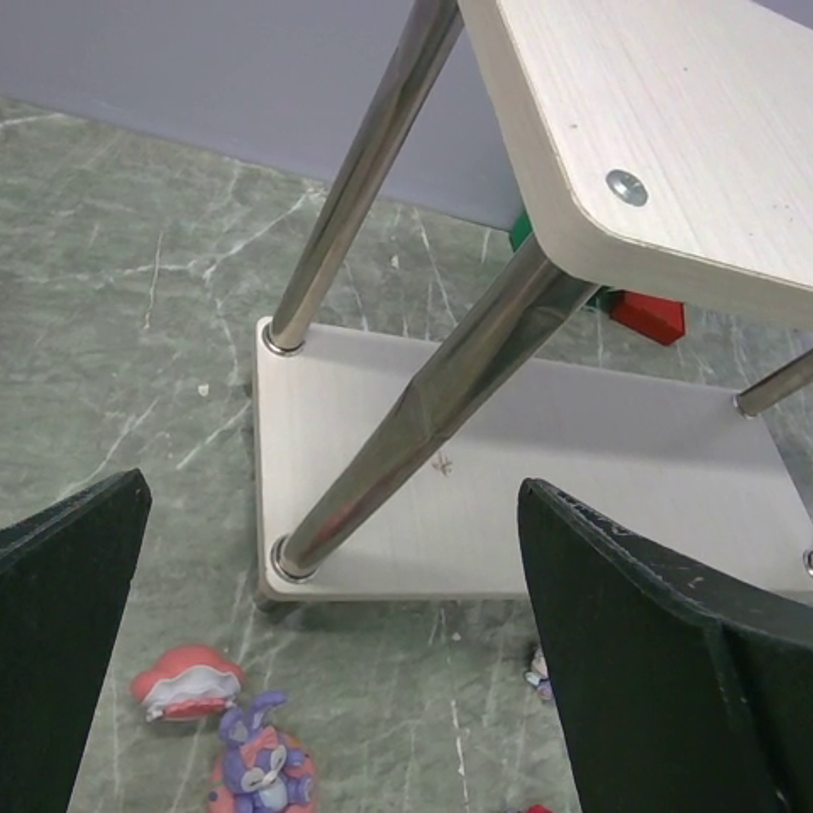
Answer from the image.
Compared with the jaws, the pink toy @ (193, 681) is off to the left.
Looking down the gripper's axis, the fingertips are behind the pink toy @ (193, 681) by 2.7 centimeters.
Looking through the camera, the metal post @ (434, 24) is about 26.9 centimeters away.
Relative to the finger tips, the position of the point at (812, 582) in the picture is lower.
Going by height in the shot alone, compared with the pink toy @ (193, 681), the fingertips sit higher.
